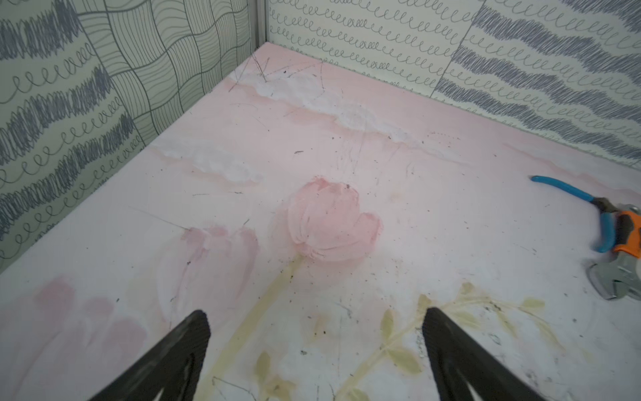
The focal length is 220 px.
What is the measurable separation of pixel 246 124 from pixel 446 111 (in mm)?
368

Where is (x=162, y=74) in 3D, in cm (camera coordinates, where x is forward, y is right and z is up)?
(31.6, -21.7, 15.9)

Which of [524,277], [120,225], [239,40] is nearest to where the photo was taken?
[120,225]

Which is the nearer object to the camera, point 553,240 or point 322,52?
point 553,240

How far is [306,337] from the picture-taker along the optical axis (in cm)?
19.3

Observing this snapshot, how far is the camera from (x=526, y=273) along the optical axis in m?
0.260

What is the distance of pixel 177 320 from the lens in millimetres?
185

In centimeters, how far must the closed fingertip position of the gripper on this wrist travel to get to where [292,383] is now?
11.9

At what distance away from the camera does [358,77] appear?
44.9cm

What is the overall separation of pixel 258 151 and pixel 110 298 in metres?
0.202

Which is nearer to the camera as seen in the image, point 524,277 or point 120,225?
point 120,225

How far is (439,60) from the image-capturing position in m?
0.430

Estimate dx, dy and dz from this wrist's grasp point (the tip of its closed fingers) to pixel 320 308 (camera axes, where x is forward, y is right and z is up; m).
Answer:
(0.111, 0.004, -0.047)

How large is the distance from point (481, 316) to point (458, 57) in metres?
0.413

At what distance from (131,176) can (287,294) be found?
0.213 m

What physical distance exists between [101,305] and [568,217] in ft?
1.832

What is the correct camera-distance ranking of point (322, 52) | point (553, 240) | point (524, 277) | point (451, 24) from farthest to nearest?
1. point (322, 52)
2. point (451, 24)
3. point (553, 240)
4. point (524, 277)

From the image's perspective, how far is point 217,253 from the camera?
0.221m

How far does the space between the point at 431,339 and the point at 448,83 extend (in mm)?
498

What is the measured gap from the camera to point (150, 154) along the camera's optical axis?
0.894 feet

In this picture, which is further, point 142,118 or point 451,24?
point 451,24

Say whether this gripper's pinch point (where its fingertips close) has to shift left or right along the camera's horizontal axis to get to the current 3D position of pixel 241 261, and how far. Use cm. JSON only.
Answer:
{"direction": "left", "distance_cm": 7.3}

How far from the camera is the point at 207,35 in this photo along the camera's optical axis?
0.373 m

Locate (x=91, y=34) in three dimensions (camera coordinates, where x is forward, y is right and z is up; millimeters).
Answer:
(226, -226, 151)

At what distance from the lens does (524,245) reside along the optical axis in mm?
282

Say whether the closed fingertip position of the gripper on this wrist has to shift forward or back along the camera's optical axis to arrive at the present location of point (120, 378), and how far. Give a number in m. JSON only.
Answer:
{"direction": "back", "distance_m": 0.033}

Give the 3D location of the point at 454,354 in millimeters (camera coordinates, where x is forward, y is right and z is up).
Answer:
(76, 47, -51)
